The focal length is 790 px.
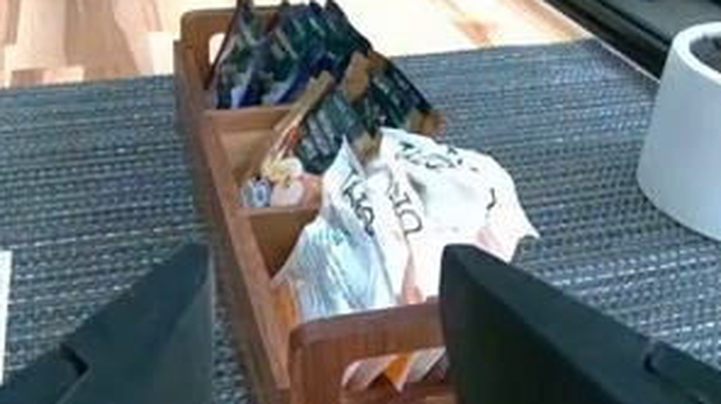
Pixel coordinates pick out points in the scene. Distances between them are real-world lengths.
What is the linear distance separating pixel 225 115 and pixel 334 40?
6.6 centimetres

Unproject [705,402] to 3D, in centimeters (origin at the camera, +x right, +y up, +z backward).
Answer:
(2.7, -1.6, -6.8)

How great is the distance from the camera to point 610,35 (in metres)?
0.572

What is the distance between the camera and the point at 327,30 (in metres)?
0.379

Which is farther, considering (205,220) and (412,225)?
(205,220)

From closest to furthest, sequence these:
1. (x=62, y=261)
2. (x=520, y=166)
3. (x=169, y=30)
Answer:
(x=62, y=261) < (x=520, y=166) < (x=169, y=30)

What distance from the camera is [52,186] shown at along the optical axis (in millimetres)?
375

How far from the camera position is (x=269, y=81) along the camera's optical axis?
372mm

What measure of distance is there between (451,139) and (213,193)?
0.556ft

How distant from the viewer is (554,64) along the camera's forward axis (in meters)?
0.537

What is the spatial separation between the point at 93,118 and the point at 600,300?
0.279m

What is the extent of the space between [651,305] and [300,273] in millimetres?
155

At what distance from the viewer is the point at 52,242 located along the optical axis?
1.115 ft

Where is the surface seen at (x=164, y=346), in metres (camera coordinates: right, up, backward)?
(-0.019, -0.014, -0.073)

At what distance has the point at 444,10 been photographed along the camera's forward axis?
609 mm

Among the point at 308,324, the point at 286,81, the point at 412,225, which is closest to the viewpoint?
the point at 308,324

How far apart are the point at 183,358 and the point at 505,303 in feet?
0.114

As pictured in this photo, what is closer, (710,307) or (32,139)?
(710,307)

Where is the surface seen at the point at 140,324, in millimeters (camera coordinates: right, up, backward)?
(-22, -12, -78)

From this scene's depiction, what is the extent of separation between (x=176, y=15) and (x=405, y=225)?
37.7 cm

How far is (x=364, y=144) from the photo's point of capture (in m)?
0.301

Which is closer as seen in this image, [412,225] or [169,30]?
[412,225]

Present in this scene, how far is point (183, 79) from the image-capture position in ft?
1.235
